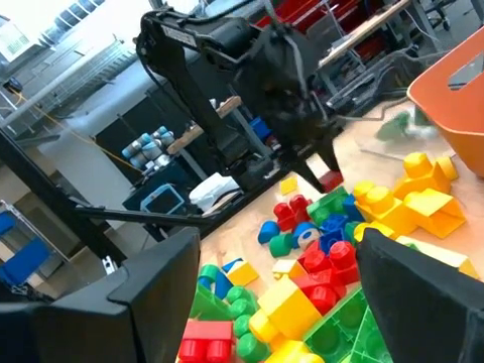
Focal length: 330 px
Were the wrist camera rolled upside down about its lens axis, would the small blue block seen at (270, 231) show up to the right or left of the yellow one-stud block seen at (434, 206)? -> right
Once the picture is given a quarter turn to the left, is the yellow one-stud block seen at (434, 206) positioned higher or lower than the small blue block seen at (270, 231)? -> higher
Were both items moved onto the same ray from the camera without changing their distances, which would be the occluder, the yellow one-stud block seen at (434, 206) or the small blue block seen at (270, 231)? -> the yellow one-stud block
